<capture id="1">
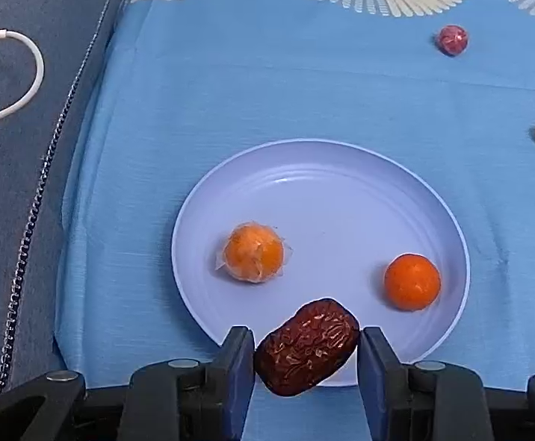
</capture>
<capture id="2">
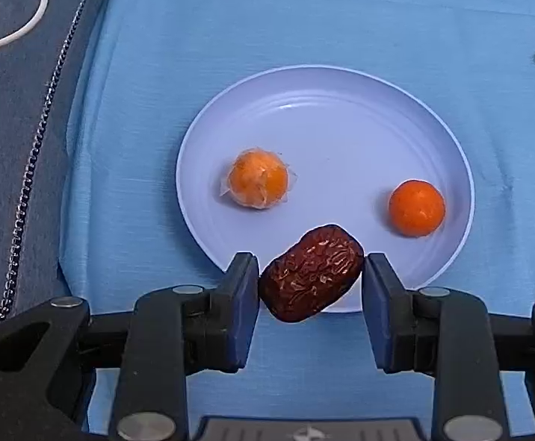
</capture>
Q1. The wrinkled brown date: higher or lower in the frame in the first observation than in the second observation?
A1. lower

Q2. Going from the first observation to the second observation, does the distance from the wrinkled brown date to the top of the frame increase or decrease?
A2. decrease

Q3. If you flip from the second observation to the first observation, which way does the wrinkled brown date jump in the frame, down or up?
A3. down

